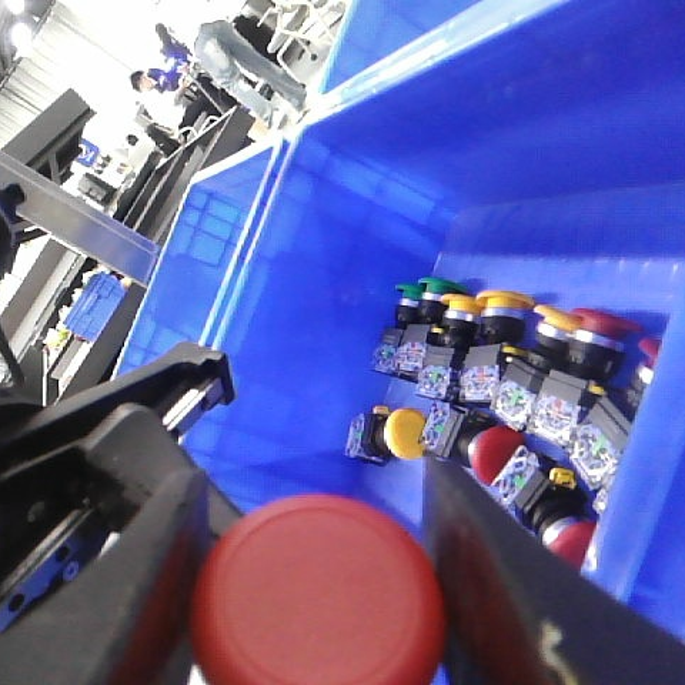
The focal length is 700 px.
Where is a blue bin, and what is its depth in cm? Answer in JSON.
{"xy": [558, 150], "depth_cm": 41.3}
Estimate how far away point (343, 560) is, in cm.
9.6
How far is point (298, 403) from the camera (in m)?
0.576
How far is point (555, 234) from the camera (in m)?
0.481
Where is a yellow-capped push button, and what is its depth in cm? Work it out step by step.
Pixel: (403, 428)
Edges: (404, 408), (404, 458)
Span in pixels = 458 - 408 = 50 px
Real span ≈ 3.6 cm
Depth = focal length * real span / span in pixels = 700 * 3.6 / 50 = 50.4 cm
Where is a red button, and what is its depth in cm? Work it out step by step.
Pixel: (317, 592)
Edges: (196, 590), (438, 590)
Span in pixels = 438 - 196 = 242 px
Real span ≈ 3.2 cm
Depth = focal length * real span / span in pixels = 700 * 3.2 / 242 = 9.3 cm
